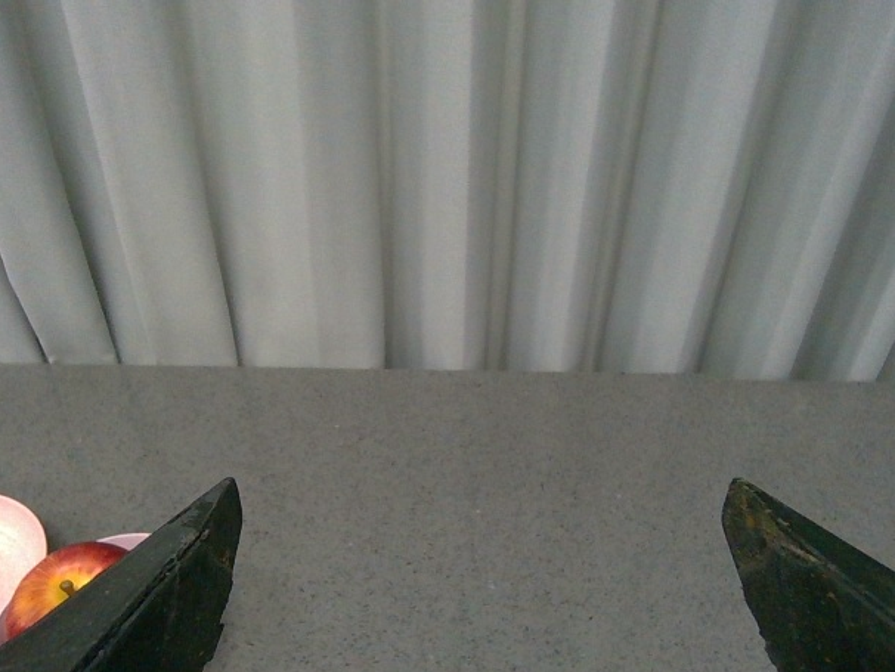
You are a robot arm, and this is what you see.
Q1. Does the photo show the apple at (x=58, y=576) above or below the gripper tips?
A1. below

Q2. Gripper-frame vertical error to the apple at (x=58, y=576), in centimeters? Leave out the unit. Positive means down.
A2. 20.3

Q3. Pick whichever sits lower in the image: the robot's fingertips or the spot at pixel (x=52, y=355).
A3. the robot's fingertips

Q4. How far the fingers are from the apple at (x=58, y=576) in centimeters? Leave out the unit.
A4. 33.2

